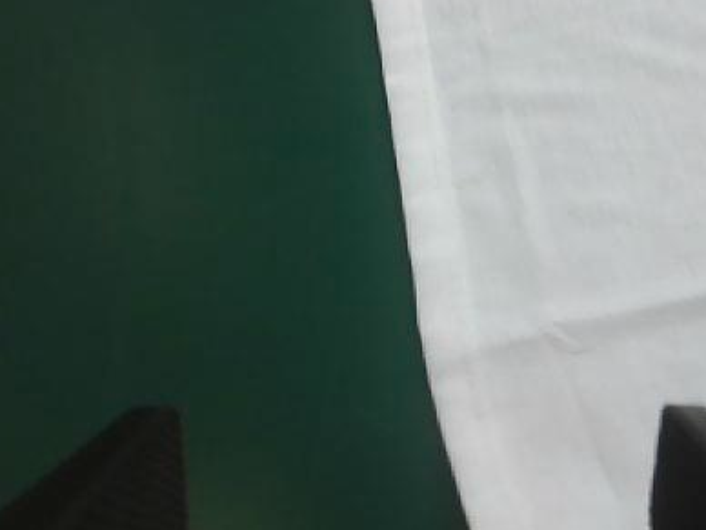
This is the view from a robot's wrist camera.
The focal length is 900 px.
### Camera view: the cloth at 695,71 left or right of the gripper?
right

### How far ahead of the fingertips, in the direction they point, is the cloth at 695,71 in centimetres? A rough figure will do.
approximately 27 centimetres

